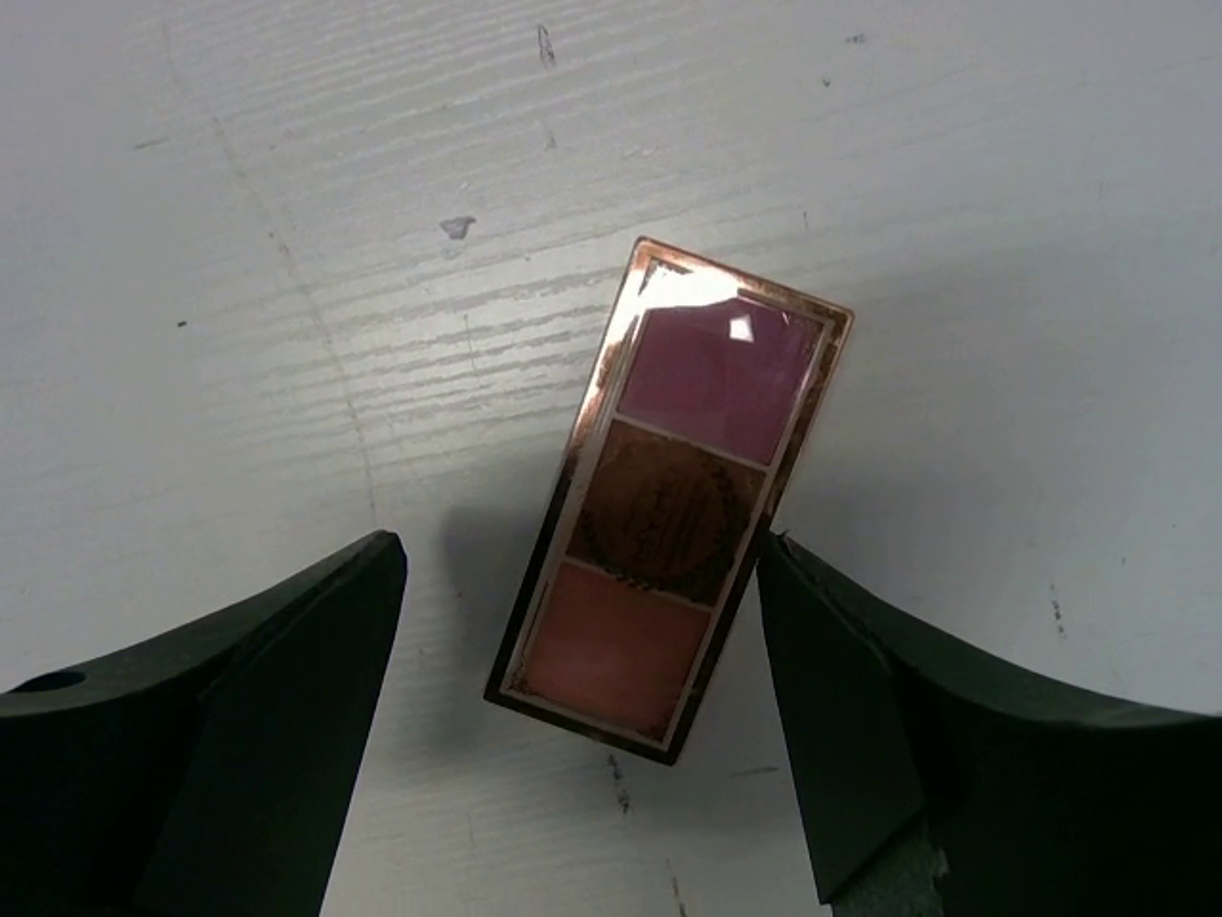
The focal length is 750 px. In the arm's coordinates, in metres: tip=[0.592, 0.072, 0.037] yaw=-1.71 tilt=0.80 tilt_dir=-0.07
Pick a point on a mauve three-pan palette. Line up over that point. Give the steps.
Mauve three-pan palette: at (673, 499)
Going straight down, the gripper lands at: (586, 541)
Gap right in the image ~ 0.018 m
Gap up in the image ~ 0.009 m
Image right, in the arm's axes = (cos(yaw), sin(yaw)) = (cos(-1.71), sin(-1.71)) = (-0.139, -0.990)
Image up, in the arm's axes = (-sin(yaw), cos(yaw)) = (0.990, -0.139)
Move = gap right * image right + gap up * image up = 0.018 * (-0.139, -0.990) + 0.009 * (0.990, -0.139) = (0.006, -0.019) m
Goal = tip + move = (0.592, 0.072) + (0.006, -0.019) = (0.598, 0.053) m
Distance to move = sqrt(0.006**2 + (-0.019)**2) = 0.01992 m
Already lined up (within 0.02 m)? 0.01992 < 0.02, so yes
